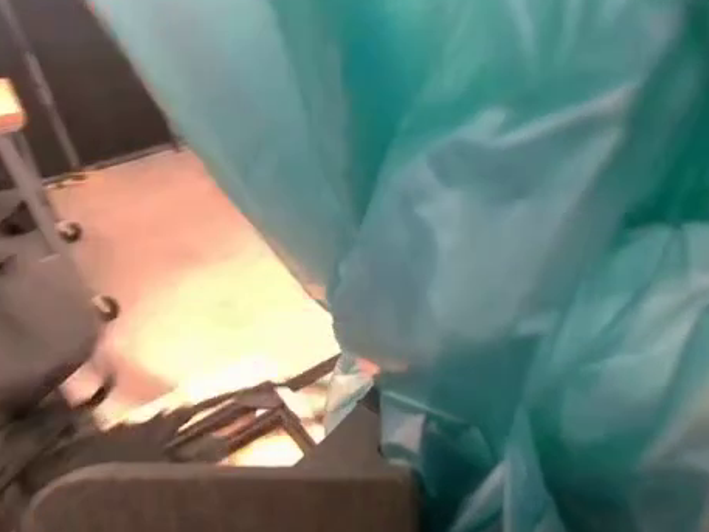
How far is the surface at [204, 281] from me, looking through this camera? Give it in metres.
Depth: 2.643 metres.
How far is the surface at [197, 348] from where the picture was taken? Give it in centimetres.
It's 217.5 centimetres away.
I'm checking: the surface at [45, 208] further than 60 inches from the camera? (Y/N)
Y.
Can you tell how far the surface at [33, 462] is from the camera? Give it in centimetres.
The depth is 27.7 centimetres.
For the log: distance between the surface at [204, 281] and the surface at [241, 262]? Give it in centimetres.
About 22.4 centimetres, straight-line.
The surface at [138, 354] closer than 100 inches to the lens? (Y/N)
Y.
